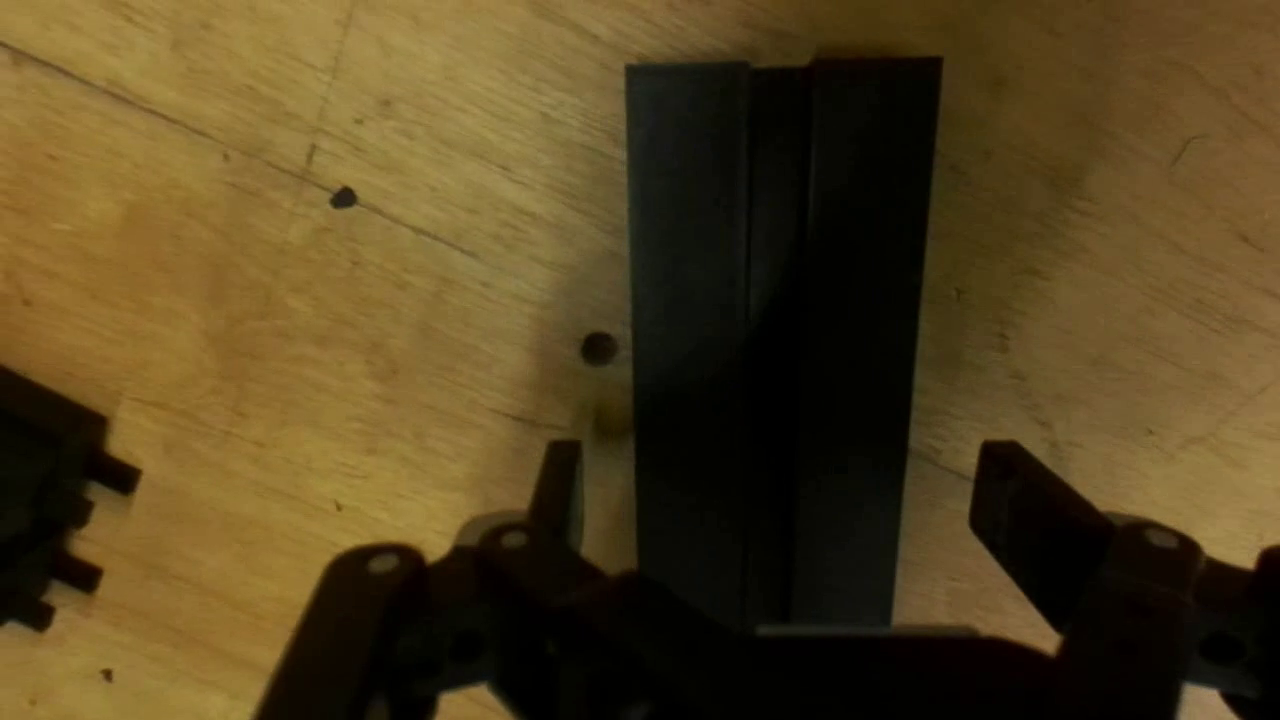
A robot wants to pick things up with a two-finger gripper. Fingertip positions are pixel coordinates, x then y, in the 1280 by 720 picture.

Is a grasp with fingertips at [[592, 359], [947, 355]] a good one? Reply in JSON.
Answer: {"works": true}

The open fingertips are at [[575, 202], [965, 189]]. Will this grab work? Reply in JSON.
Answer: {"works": true}

